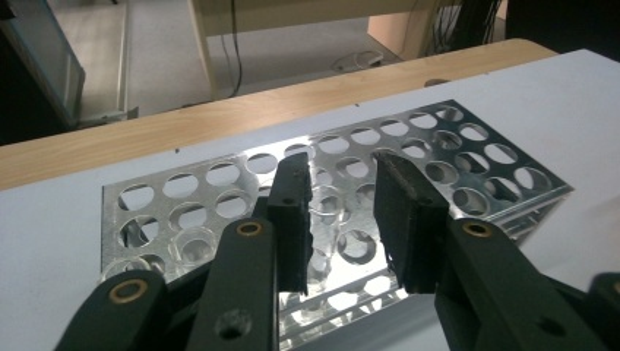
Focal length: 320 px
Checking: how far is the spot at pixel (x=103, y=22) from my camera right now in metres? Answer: 2.376
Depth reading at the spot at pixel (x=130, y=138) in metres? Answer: 0.351
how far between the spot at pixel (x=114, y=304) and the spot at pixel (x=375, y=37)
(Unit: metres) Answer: 2.332
